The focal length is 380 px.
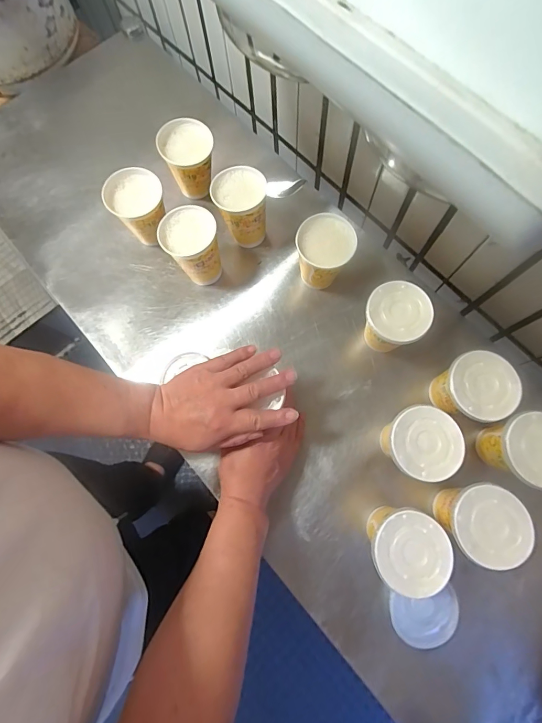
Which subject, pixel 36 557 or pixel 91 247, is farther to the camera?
pixel 91 247

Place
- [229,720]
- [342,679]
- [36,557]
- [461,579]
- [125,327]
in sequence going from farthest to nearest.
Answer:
[342,679] → [125,327] → [461,579] → [229,720] → [36,557]

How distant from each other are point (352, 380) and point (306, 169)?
40.0cm

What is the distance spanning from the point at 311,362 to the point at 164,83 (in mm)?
570

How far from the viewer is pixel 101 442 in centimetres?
127.3

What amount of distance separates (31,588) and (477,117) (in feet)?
1.175

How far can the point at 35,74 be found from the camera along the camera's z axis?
0.709 m

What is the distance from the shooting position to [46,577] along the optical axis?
0.280 m

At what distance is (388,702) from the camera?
0.470 metres

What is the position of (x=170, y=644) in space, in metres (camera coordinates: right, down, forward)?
(-0.084, 0.238, 0.348)

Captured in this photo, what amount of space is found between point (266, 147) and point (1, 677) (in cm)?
70.3

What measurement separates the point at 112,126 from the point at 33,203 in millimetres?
193

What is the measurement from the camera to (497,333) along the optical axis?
1.931ft

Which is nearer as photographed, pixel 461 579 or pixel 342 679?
pixel 461 579

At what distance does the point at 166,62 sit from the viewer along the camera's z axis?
2.140ft

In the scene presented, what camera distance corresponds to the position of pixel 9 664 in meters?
0.224

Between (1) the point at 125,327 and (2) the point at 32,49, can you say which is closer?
(1) the point at 125,327

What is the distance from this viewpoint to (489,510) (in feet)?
1.307

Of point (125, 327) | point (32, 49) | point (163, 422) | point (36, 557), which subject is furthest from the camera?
point (32, 49)

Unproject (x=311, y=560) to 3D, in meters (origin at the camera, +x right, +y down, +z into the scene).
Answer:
(0.051, 0.244, 0.493)

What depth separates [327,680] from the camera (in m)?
1.147

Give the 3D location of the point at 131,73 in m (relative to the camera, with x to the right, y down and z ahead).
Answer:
(-0.257, -0.532, 0.662)

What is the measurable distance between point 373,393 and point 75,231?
52.7 cm
